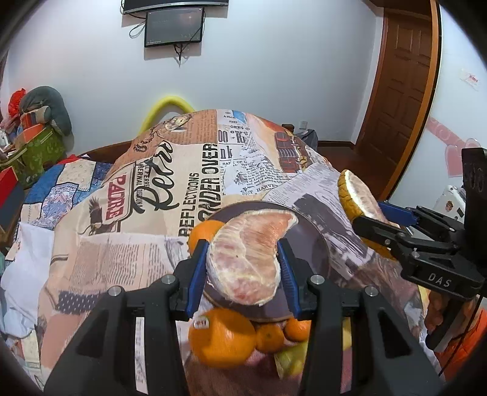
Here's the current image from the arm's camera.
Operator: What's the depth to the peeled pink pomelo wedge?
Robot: 9.8cm
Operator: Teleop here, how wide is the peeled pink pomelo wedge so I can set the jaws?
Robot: 4.0cm
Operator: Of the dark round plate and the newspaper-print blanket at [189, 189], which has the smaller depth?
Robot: The dark round plate
